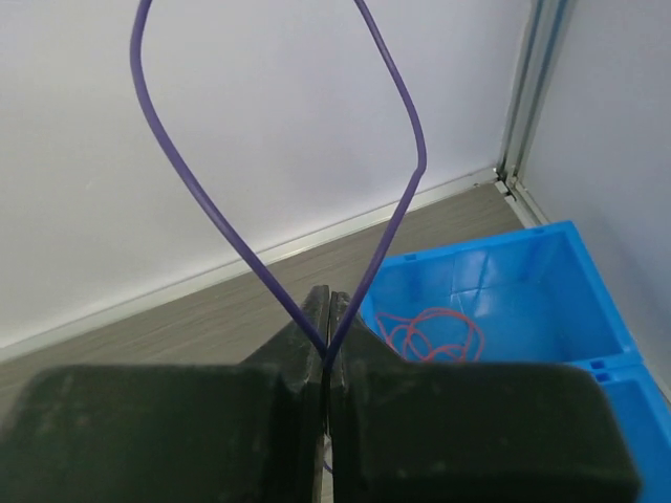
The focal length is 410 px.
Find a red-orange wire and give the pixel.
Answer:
(430,335)

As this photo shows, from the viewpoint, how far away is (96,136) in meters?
0.41

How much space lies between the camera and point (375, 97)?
0.46m

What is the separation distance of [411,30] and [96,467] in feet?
1.48

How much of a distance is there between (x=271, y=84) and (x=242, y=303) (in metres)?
0.30

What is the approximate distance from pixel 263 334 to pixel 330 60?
346mm

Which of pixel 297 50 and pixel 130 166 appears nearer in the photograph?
pixel 297 50

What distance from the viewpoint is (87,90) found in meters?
0.37

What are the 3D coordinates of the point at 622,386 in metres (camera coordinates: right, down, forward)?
(0.246, 0.117, 0.351)

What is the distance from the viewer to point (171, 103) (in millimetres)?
400

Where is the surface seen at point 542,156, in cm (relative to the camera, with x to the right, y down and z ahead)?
(29.2, -13.4, 58.0)

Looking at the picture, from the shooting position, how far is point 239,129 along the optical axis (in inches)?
17.53

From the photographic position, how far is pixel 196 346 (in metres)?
0.56

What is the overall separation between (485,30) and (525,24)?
0.04 metres

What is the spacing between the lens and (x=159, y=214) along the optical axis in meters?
0.52

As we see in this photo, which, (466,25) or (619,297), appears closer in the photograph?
(466,25)

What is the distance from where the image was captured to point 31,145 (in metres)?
0.40
